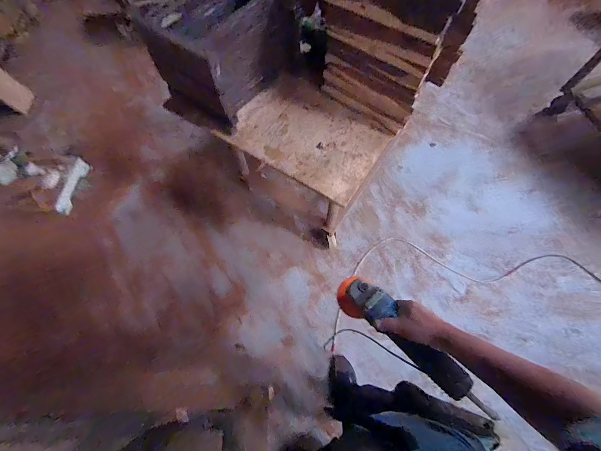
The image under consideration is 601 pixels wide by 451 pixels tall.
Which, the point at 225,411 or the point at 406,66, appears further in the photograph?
the point at 225,411

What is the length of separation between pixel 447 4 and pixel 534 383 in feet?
2.362

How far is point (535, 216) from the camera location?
1500mm

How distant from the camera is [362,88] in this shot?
0.858m

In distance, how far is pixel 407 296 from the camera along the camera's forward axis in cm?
136.8

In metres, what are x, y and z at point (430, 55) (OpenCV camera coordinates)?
(0.322, -0.420, 0.655)

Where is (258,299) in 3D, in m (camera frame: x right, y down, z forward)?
(-0.226, 0.392, 1.412)

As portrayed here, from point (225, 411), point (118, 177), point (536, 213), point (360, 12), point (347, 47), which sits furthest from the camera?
point (118, 177)

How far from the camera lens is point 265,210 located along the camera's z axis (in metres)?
1.534

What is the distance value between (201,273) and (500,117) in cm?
216.5

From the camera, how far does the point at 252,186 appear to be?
60.99 inches

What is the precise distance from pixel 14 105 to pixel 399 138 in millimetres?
2689

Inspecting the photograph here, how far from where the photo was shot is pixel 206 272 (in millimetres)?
1460

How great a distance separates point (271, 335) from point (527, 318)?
4.124ft

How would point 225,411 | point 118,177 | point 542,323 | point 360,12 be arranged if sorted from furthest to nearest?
point 118,177
point 542,323
point 225,411
point 360,12

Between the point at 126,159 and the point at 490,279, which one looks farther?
the point at 126,159

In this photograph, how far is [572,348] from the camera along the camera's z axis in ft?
4.001

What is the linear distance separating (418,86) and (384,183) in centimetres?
92.1

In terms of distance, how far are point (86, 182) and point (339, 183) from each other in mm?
1730

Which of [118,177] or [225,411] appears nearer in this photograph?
[225,411]

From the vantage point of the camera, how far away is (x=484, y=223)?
4.939 ft

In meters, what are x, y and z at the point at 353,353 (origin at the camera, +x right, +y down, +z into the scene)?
(0.253, 0.608, 1.259)

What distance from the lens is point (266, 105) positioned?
96.6 centimetres
